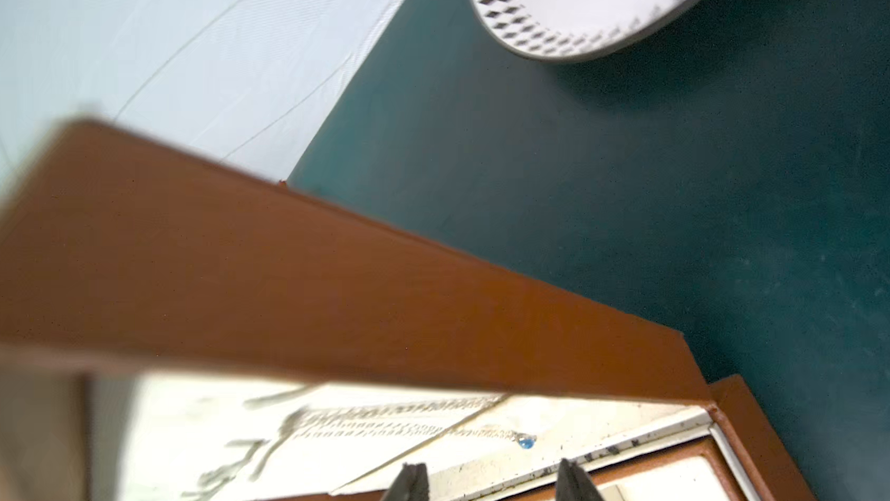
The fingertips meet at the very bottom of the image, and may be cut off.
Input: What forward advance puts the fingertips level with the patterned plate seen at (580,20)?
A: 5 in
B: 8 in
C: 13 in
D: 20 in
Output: B
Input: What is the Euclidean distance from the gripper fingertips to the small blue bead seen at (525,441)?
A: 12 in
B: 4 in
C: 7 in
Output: B
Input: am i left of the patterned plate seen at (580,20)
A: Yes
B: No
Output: A
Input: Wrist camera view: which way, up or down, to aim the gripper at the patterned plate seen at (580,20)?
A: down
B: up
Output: B
